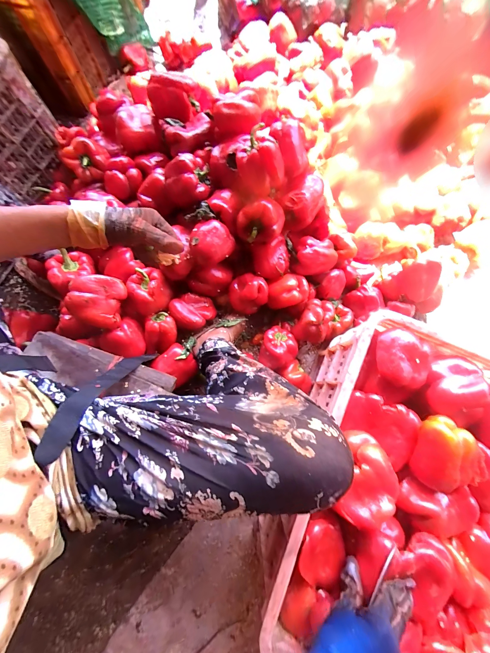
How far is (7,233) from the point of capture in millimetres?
316

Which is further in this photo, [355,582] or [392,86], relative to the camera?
[392,86]

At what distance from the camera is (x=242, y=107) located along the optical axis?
50.6cm

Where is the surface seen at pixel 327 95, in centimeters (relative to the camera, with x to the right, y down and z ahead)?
(21.1, -59.5, 67.2)

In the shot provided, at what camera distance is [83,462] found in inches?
12.61

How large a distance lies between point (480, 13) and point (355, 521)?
1.319 meters

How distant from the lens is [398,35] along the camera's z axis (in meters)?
0.809

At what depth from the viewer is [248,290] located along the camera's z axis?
57.4 cm

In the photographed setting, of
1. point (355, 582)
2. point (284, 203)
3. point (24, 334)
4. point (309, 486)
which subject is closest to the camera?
point (309, 486)

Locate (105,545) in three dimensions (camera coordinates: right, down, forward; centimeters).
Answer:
(-32.1, 50.5, 59.9)

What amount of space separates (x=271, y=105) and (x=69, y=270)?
0.572 metres

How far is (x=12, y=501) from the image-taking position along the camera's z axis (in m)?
0.228

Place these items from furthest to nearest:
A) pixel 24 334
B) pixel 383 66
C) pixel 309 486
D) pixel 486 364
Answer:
pixel 383 66, pixel 24 334, pixel 486 364, pixel 309 486

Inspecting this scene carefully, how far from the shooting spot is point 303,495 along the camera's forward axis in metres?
0.237

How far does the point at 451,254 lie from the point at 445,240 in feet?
0.496

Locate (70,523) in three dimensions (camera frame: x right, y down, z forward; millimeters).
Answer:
(-223, 252, 332)

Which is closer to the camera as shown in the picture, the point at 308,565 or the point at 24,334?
the point at 308,565

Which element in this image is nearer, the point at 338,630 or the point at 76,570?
the point at 338,630

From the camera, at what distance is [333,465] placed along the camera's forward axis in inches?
9.26

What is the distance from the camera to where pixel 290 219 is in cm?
59.2

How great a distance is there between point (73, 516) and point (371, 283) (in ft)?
2.525

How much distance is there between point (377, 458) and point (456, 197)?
2.577 feet

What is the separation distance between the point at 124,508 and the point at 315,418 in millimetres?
243
